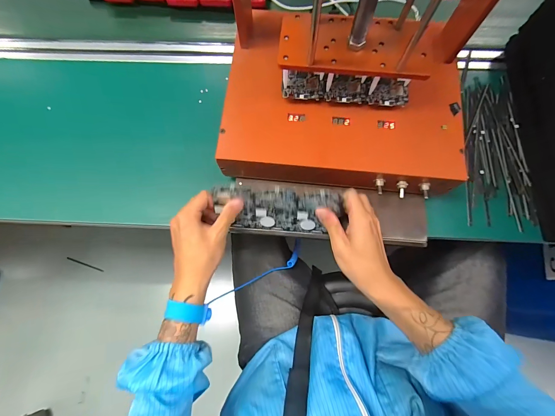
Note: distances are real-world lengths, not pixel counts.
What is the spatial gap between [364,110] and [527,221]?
29.4 cm

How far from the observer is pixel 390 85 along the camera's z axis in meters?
0.384

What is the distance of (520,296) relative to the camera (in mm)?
772

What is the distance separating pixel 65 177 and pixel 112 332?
0.671 metres

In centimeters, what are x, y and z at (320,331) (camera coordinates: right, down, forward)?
(6.2, 18.0, 41.9)

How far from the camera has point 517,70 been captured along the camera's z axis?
0.477 meters

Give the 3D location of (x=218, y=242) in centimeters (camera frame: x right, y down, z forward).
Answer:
(-7.4, 4.3, 36.0)

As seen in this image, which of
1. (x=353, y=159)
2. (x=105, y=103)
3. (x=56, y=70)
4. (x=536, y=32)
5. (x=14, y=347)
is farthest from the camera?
(x=14, y=347)

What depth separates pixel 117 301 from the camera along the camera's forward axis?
1.106 metres

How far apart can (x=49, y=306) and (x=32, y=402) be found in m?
0.314

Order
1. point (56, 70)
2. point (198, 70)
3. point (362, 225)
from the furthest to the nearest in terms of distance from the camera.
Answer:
point (198, 70) > point (56, 70) > point (362, 225)

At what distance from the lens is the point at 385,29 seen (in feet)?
1.132

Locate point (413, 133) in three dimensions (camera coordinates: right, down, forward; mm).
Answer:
(181, -99, 383)

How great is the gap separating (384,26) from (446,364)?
38.6 cm

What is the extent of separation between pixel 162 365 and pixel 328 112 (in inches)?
14.19

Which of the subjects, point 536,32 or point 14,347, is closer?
point 536,32

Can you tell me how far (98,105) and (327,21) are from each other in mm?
677

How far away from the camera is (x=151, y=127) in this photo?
2.864 feet

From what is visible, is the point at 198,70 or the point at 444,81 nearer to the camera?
the point at 444,81

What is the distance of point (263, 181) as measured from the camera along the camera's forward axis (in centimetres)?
43.5

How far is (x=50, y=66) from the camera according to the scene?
2.185ft

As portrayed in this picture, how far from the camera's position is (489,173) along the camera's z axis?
440mm
